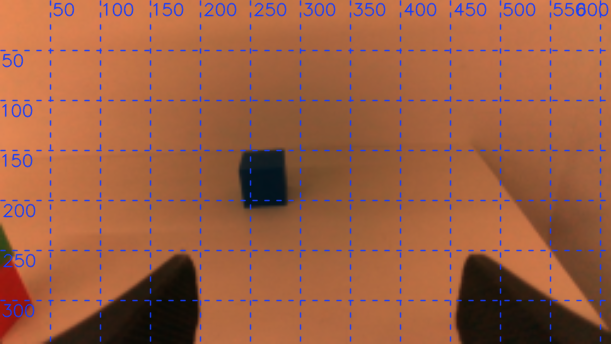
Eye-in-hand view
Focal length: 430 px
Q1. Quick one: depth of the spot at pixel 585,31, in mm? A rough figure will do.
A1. 579 mm

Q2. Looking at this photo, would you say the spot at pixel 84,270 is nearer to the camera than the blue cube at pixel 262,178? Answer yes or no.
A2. Yes

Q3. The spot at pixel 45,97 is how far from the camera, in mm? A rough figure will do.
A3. 646 mm

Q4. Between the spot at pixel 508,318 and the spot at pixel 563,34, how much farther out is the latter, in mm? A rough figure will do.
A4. 490 mm

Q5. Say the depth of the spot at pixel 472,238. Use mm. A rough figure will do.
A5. 445 mm

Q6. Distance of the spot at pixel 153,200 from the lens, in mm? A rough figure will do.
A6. 532 mm

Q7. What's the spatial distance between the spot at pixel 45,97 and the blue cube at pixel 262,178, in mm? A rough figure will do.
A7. 391 mm

